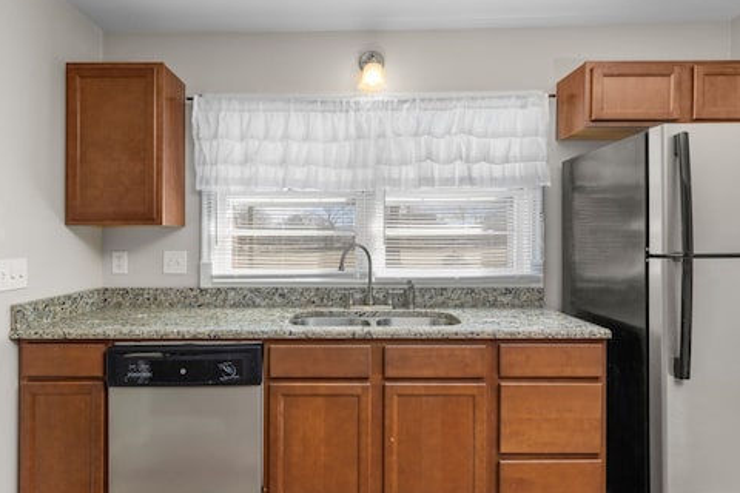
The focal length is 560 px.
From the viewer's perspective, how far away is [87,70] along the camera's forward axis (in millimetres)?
2487

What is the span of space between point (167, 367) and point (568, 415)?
160cm

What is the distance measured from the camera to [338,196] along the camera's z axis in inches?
119

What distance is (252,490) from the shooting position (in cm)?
222

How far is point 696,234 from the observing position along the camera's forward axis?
6.94 feet

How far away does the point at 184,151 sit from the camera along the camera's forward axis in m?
2.90

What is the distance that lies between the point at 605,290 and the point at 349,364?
117 cm

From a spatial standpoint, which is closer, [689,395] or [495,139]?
[689,395]

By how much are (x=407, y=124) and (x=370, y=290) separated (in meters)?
0.89

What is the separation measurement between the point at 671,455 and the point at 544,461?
0.44 metres

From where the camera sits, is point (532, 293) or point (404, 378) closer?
point (404, 378)

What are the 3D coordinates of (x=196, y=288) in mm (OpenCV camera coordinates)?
(-929, 227, 2945)

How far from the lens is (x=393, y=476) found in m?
2.30

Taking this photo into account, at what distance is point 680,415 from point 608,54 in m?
1.85

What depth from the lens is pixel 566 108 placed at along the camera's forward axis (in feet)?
9.57

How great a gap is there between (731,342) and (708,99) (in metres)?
1.17

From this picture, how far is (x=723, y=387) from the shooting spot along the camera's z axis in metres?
2.16

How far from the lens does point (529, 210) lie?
3.05m

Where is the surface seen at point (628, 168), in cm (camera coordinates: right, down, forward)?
(102, -31, 230)

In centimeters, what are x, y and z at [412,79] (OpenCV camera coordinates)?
(22, -89, 300)

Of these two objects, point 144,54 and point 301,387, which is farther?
point 144,54
